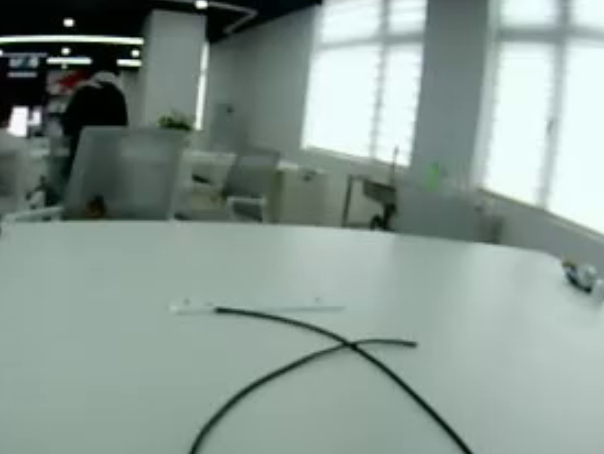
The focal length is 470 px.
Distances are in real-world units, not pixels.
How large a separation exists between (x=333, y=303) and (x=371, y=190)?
251.7 centimetres

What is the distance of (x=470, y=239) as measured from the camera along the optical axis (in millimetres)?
1845

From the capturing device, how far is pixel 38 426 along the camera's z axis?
0.34 metres

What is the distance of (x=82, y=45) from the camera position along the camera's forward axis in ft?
17.70

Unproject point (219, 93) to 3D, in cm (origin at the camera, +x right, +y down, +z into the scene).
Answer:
(-102.1, -181.7, 605.1)

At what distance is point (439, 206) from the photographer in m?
1.79

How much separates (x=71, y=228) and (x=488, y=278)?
1117 mm

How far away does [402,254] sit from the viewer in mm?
1293

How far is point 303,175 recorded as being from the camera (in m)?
3.58

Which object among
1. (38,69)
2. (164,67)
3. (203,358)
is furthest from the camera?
(164,67)

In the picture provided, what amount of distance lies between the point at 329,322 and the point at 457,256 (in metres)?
0.86

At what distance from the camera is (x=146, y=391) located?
0.44 meters

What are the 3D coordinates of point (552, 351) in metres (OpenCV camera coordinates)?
(0.492, 0.202, 0.786)

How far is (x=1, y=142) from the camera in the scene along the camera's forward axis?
81.48 inches

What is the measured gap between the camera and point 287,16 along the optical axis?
15.570 ft

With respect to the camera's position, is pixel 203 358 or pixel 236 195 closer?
pixel 203 358

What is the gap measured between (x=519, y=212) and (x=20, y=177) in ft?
9.02

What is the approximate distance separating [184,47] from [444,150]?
3.49 metres

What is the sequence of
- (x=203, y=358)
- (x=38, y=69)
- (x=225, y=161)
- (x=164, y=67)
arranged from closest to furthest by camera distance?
1. (x=203, y=358)
2. (x=38, y=69)
3. (x=225, y=161)
4. (x=164, y=67)

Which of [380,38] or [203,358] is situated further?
[380,38]

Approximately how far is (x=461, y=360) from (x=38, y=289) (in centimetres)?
66.9

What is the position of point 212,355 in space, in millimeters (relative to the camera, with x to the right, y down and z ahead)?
(-107, 155, 541)
